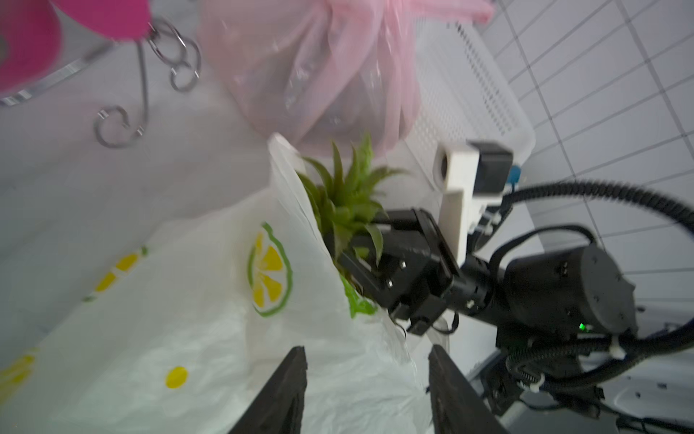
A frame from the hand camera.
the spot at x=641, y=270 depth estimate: 50cm
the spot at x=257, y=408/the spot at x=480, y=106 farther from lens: The spot at x=480, y=106
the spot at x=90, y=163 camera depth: 26cm
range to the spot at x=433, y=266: 19cm
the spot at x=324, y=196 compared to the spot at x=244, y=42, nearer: The spot at x=324, y=196
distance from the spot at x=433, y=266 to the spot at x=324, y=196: 10cm
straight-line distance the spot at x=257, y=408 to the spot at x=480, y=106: 62cm
